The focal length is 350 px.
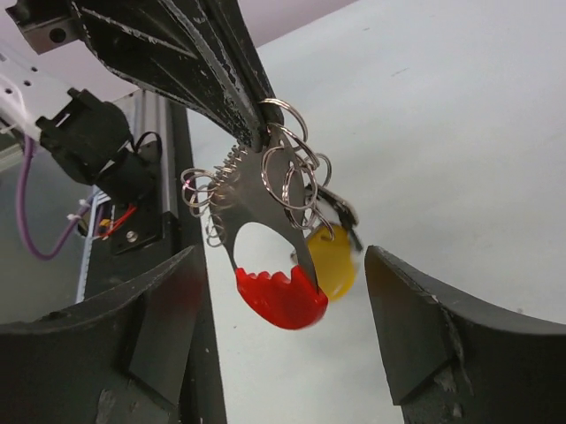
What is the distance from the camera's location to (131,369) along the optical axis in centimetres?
8.1

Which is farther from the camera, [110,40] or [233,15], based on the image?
[110,40]

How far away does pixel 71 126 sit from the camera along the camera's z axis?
0.371m

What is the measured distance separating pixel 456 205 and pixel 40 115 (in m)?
0.430

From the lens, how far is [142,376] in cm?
8.7

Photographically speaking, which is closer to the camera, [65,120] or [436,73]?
[65,120]

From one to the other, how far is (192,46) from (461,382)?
12.3cm

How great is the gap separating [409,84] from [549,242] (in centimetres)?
26.0

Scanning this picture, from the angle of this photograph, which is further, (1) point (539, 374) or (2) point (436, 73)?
(2) point (436, 73)

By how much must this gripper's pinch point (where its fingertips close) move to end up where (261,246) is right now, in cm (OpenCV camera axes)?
(-2.6, 1.8, 22.4)

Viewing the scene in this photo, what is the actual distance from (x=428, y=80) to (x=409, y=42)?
9.8cm

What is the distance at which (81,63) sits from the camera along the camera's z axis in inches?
25.21

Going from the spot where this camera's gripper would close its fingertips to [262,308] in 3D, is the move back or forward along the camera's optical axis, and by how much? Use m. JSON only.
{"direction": "forward", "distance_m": 0.037}

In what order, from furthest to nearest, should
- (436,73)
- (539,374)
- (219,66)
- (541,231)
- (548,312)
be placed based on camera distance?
(436,73), (541,231), (548,312), (219,66), (539,374)

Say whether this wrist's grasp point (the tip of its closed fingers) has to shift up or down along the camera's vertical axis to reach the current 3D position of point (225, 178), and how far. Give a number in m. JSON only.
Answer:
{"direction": "up", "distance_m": 0.034}

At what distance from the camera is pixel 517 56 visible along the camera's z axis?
1.363 feet

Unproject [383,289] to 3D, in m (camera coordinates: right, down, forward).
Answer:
(0.034, 0.027, 0.123)

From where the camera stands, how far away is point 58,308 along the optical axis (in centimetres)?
41.1

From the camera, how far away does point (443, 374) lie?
0.252 feet

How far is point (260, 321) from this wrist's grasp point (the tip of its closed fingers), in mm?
194

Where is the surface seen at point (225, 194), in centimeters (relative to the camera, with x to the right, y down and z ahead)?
(-3.2, -1.0, 18.0)

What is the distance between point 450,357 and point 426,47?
20.13 inches

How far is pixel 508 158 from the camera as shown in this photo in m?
0.339

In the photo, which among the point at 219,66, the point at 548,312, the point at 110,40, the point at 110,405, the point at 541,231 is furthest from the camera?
the point at 541,231

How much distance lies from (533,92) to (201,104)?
1.311 feet

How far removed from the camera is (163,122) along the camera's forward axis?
0.581m

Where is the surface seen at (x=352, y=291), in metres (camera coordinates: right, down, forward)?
(0.059, 0.069, 0.311)
